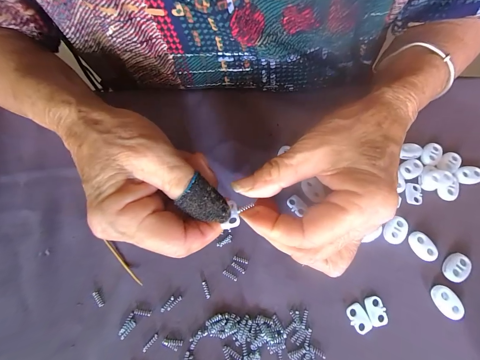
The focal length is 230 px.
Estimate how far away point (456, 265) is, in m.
0.169
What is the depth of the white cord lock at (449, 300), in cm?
16.5
